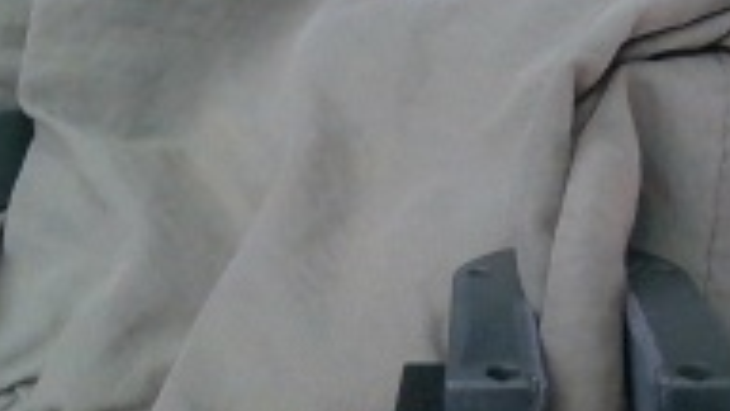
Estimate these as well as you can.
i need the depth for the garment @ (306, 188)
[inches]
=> The garment @ (306, 188) sits about 6.3 in away.
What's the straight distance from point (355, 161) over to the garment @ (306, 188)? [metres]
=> Roughly 0.012 m.
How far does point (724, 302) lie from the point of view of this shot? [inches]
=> 3.9 in from the camera.
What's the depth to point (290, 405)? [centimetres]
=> Around 13.8 cm.
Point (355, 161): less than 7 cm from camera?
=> No.
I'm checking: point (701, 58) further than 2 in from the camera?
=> Yes.
